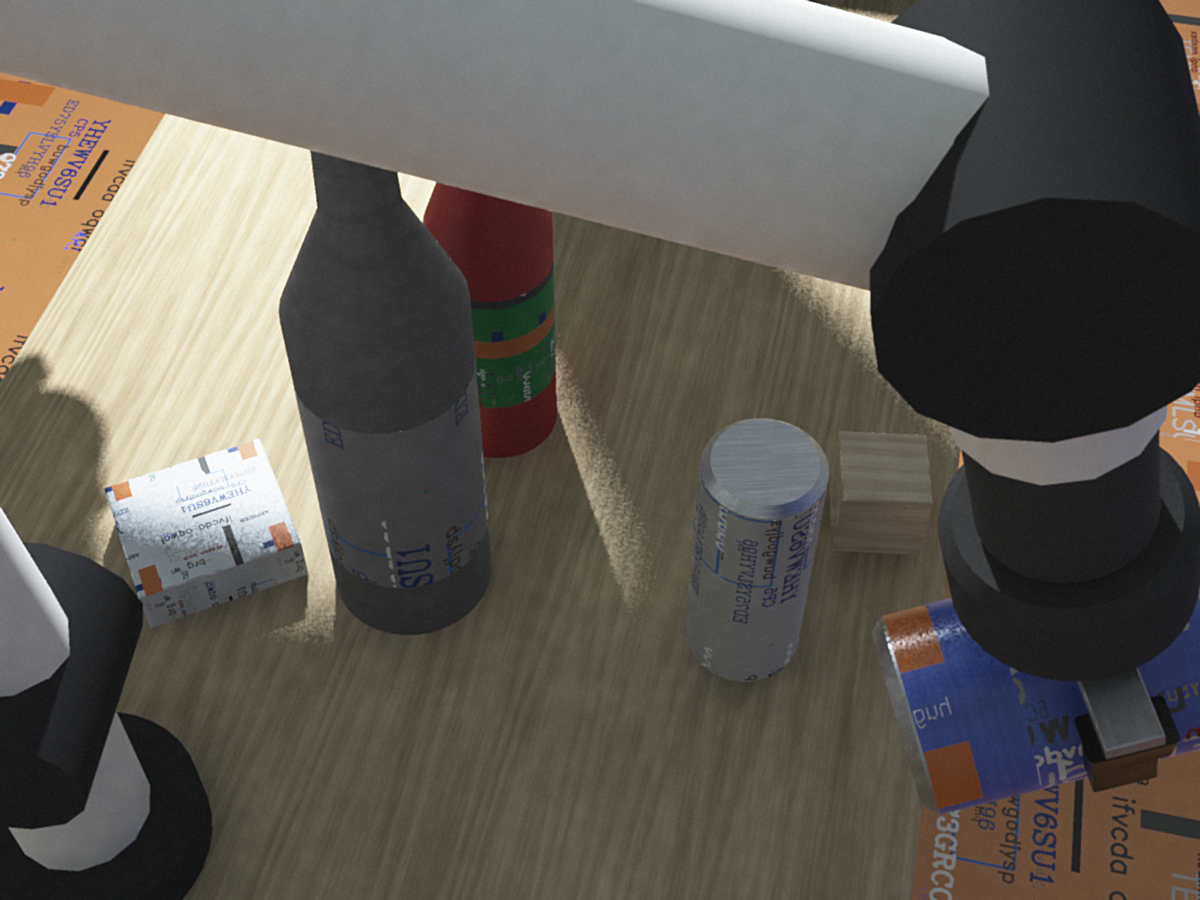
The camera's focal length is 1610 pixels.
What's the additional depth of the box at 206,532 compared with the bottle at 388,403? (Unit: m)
0.134 m
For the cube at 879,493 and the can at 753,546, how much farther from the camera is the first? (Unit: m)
0.104 m
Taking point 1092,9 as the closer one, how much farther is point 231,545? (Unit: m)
0.424 m
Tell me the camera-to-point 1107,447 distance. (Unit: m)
0.382 m
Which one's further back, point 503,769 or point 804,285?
Point 804,285
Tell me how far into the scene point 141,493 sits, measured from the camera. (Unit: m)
0.782 m
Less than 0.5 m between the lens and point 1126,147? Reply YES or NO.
YES
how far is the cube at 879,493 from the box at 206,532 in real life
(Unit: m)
0.320 m
